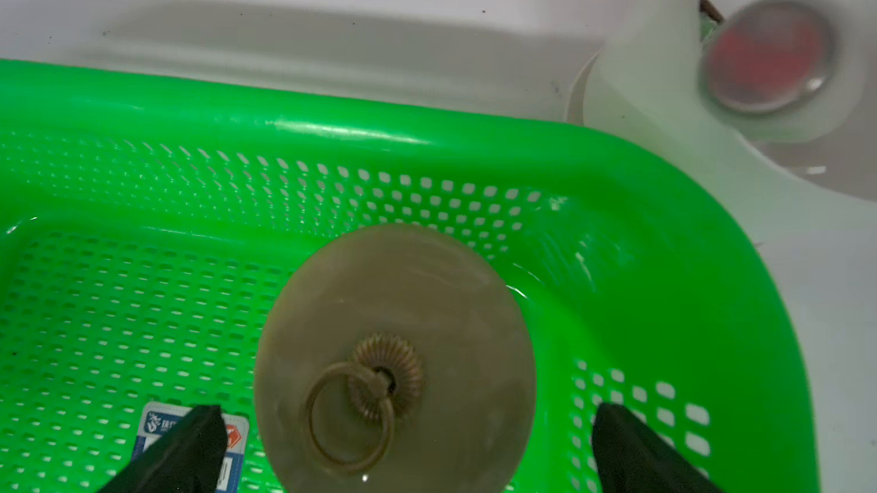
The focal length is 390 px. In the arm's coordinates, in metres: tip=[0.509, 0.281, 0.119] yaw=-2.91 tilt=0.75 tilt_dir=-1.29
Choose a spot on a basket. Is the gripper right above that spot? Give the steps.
Basket: pixel (86, 217)
Going straight down, the gripper lands at: (407, 420)
Offset right in the image ~ -0.185 m
Offset up in the image ~ 0.073 m
Image right, in the arm's axes = (cos(yaw), sin(yaw)) = (cos(-2.91), sin(-2.91)) = (-0.973, -0.230)
Image up, in the arm's axes = (-sin(yaw), cos(yaw)) = (0.230, -0.973)
Move = offset right * image right + offset up * image up = -0.185 * (-0.973, -0.230) + 0.073 * (0.230, -0.973) = (0.197, -0.028) m
New position = tip + move = (0.509, 0.281) + (0.197, -0.028) = (0.706, 0.253) m
Distance to move = sqrt(0.197**2 + (-0.028)**2) = 0.199 m
Lined up (within 0.02 m)? 0.199 >= 0.02, so no
